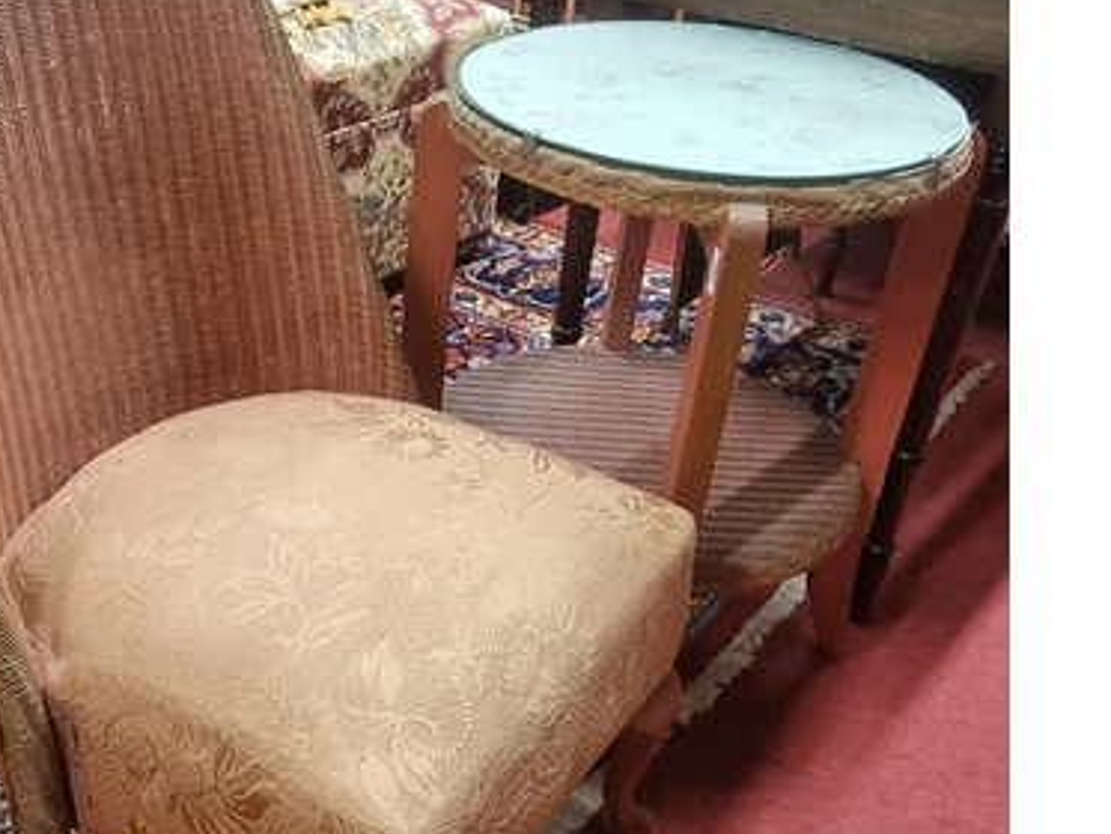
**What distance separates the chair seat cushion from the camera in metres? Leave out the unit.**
1.34

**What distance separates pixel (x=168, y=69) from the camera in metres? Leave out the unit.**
1.54

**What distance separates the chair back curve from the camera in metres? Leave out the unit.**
1.47

